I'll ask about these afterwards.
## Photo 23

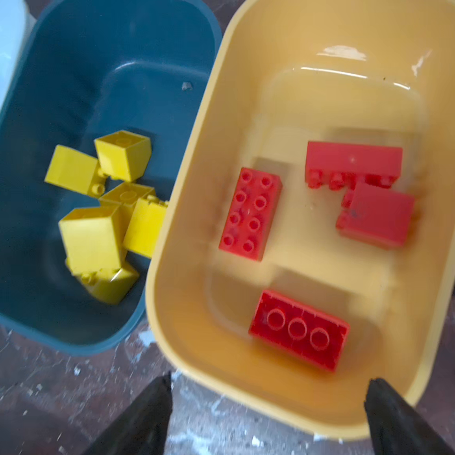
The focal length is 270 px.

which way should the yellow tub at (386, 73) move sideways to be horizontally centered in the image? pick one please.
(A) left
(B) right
A
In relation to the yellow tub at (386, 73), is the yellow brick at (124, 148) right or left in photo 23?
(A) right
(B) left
B
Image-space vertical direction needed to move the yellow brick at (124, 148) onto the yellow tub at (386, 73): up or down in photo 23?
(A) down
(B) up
B
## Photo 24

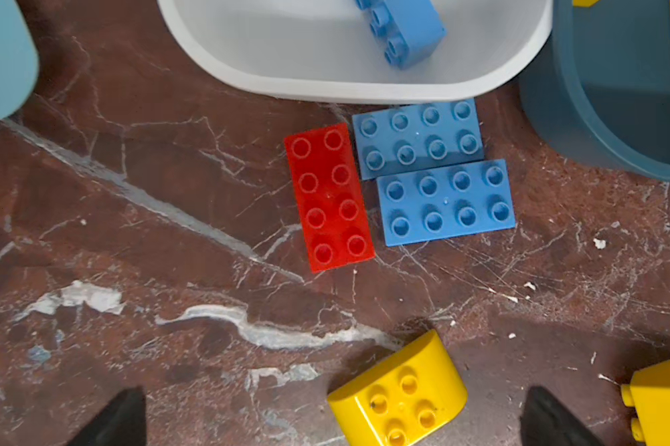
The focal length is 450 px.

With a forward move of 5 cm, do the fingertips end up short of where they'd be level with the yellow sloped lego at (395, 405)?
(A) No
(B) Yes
B
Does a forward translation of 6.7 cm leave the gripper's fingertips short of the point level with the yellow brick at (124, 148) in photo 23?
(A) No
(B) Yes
B
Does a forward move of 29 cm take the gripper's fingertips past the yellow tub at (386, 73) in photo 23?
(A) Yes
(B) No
A
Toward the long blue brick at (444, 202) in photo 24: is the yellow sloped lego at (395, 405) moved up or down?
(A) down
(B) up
B
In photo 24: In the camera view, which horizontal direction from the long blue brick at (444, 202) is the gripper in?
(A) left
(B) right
A
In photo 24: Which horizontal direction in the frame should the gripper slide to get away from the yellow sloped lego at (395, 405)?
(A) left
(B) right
A
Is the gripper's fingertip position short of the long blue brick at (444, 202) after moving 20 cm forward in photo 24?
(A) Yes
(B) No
B
